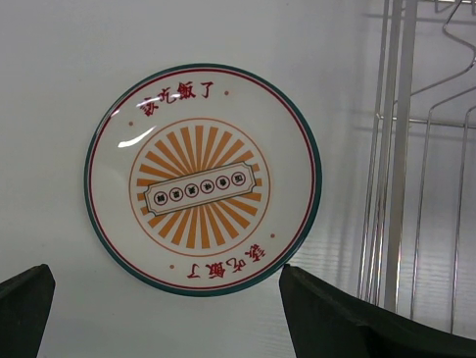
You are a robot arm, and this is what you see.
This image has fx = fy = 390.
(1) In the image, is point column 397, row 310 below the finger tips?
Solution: yes
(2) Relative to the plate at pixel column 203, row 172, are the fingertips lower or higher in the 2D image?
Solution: lower
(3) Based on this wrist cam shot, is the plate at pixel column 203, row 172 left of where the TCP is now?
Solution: no
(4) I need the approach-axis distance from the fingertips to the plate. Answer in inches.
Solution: 6.9 inches
